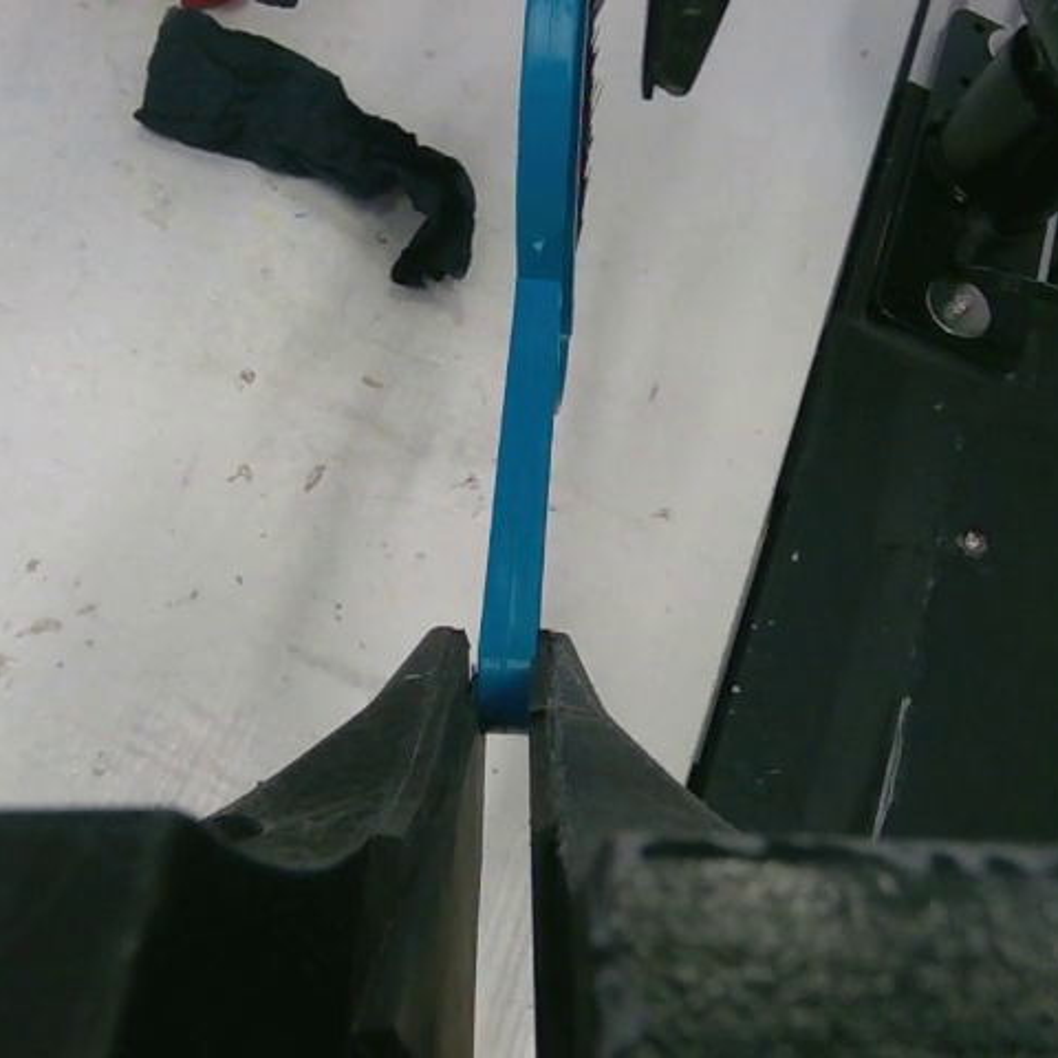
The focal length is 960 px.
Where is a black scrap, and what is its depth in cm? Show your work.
Position in the image: (247, 100)
Endpoints: (154, 47), (470, 244)
Span in pixels = √((470 - 154)² + (244 - 47)²) = 372 px
Actual span ≈ 14.2 cm
Depth = focal length × actual span / span in pixels = 960 × 14.2 / 372 = 36.6 cm
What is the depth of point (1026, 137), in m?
0.38
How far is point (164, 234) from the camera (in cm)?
34.8
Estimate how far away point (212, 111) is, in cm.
35.5
